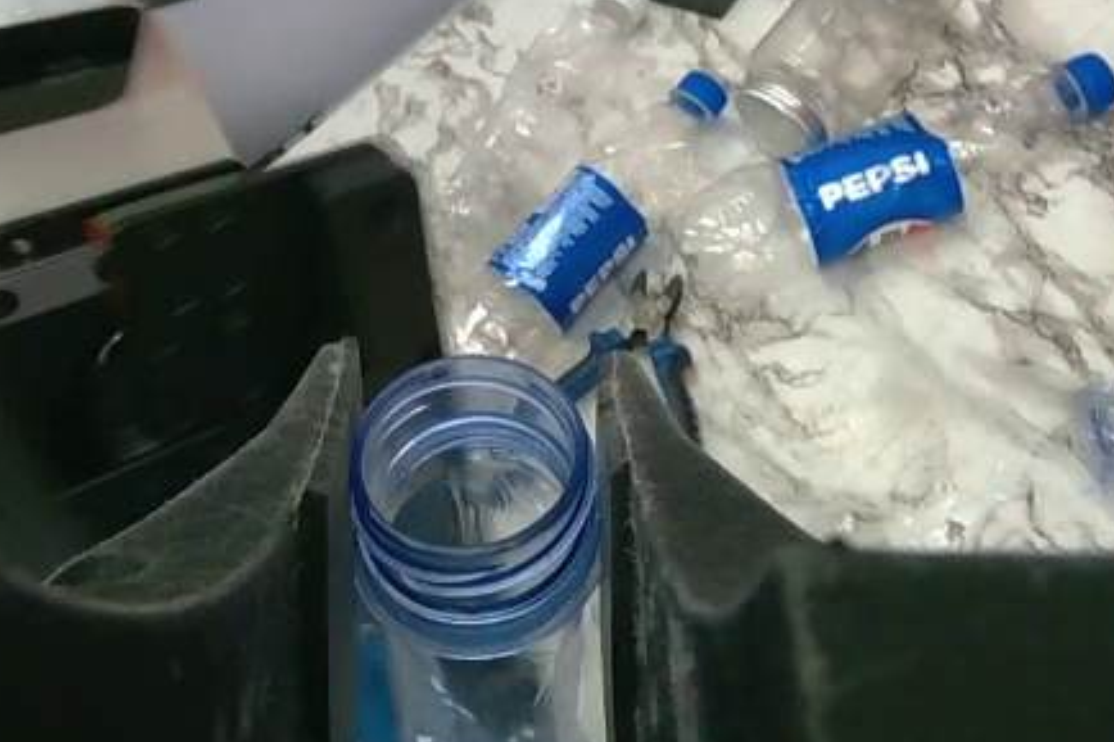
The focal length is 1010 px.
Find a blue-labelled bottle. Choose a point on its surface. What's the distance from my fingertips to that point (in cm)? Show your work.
Where the fingertips would meet: pixel (502, 373), depth ~ 14.9 cm
Blue-labelled bottle: pixel (771, 222), depth ~ 51.0 cm
Ahead = object depth - fingertip depth = 51.0 - 14.9 = 36.1 cm
Right of the fingertips ~ 12.2 cm
Down from the fingertips ~ -2.9 cm
Distance = sqrt(ahead**2 + right**2 + down**2) = sqrt(36.1**2 + 12.2**2 + (-2.9)**2) = 38.2 cm
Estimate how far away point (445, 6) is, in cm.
82.4
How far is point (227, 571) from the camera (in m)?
0.074
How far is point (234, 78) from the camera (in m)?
0.769
